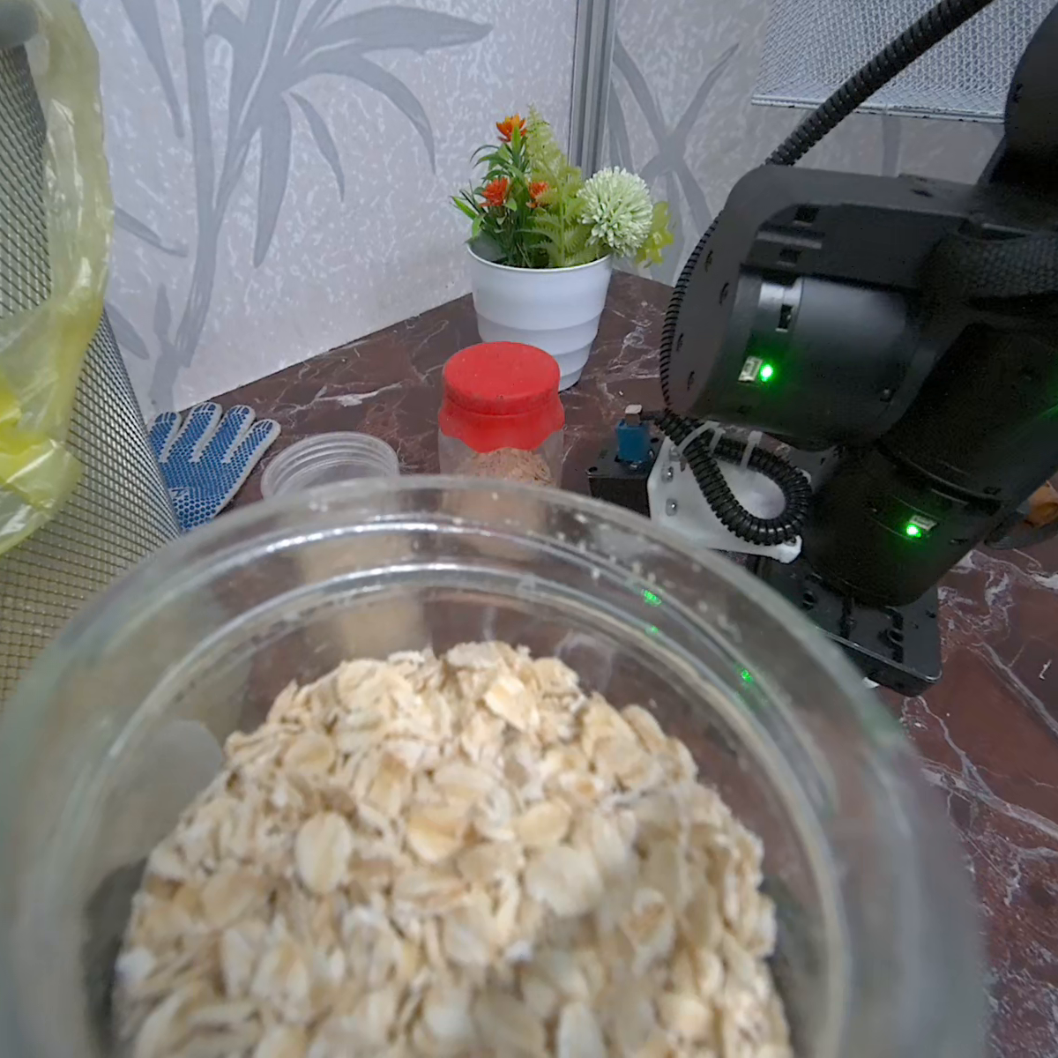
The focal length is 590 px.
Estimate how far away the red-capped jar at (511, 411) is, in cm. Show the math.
True size ≈ 6.7 cm
Edge pixels: (440, 407), (563, 415)
Size in pixels = sqrt((563 - 440)^2 + (415 - 407)^2) = 123 px
Depth = focal length * true size / size in pixels = 590 * 6.7 / 123 = 32.1 cm
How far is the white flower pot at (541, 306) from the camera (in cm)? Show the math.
True size ≈ 10.5 cm
Edge pixels: (477, 317), (598, 323)
Size in pixels = sqrt((598 - 477)^2 + (323 - 317)^2) = 121 px
Depth = focal length * true size / size in pixels = 590 * 10.5 / 121 = 51.2 cm
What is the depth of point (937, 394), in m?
0.177
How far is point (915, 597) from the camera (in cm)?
22.8
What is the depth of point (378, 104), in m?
0.607
